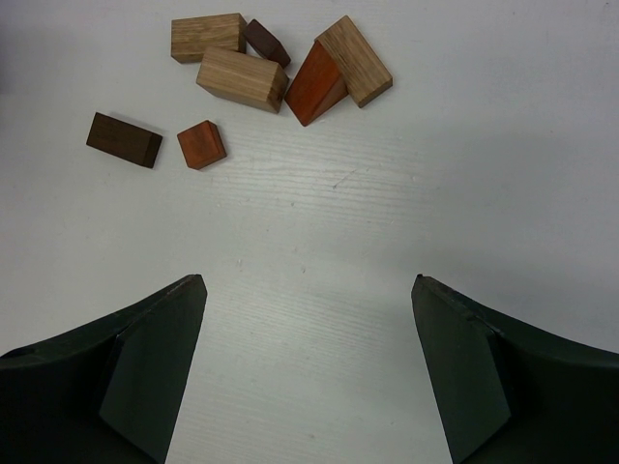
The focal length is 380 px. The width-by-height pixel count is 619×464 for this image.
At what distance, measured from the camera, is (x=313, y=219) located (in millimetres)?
292

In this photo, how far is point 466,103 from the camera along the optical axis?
26.8 cm

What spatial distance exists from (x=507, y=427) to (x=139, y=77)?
13.88 inches

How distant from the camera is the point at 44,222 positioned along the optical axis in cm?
34.6

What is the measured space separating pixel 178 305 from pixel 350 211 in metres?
0.18

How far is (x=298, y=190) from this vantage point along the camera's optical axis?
11.60 inches

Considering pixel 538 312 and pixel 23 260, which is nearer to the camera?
pixel 538 312

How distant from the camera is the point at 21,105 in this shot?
13.82 inches

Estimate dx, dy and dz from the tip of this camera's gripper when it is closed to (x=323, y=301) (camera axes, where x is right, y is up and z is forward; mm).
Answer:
(13, -33, 142)

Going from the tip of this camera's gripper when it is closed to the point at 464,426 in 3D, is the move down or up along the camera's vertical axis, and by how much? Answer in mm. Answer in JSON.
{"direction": "down", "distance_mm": 30}

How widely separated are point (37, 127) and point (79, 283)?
0.15 m

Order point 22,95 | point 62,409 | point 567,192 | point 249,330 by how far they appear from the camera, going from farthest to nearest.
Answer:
point 22,95
point 249,330
point 567,192
point 62,409

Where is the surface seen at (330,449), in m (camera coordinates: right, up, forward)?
(0.019, -0.169, 0.291)

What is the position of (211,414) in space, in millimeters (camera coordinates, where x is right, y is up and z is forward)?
(-78, -151, 312)

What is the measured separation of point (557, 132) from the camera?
255 millimetres

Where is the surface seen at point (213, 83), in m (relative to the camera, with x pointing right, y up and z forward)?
(-0.068, 0.108, 0.278)

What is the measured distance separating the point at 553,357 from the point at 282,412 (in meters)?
0.27

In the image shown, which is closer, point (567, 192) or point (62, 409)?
point (62, 409)

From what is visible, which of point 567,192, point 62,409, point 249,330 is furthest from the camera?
point 249,330

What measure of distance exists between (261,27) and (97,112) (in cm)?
15.9

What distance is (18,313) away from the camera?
35.3 centimetres

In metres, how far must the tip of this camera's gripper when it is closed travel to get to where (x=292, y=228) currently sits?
0.15

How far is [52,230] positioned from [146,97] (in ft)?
0.49

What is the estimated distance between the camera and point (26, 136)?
350 millimetres

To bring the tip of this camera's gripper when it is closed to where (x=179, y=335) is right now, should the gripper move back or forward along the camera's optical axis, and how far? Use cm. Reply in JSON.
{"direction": "back", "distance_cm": 2.8}

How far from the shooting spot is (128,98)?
12.85 inches

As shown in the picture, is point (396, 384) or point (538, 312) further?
point (396, 384)
